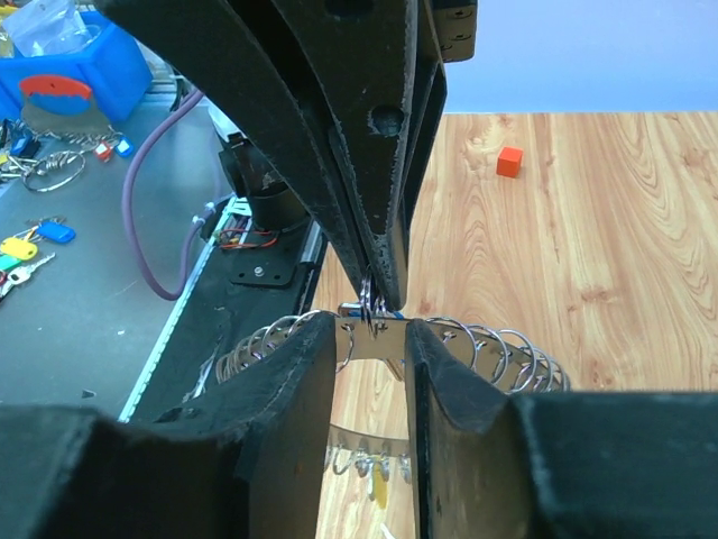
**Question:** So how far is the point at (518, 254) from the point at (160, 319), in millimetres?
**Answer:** 382mm

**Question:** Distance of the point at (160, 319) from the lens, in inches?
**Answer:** 20.2in

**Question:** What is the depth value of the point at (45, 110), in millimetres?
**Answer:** 758mm

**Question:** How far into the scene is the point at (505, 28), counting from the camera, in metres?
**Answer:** 0.655m

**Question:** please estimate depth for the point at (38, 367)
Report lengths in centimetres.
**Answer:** 49.2cm

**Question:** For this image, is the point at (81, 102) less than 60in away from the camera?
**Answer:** yes

